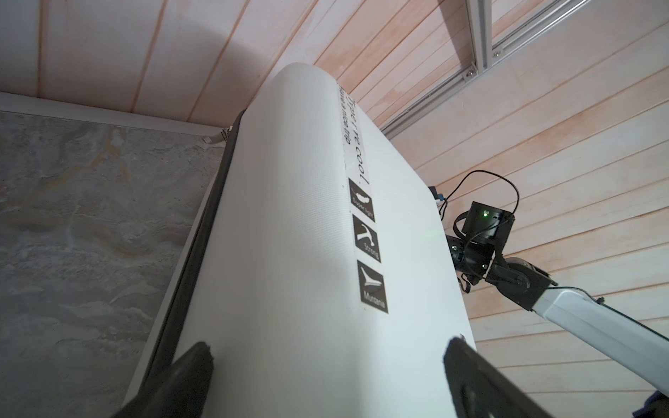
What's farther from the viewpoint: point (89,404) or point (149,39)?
Point (149,39) sits farther back.
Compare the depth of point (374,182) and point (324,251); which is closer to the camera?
Point (324,251), it seems.
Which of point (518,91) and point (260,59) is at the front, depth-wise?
Point (260,59).
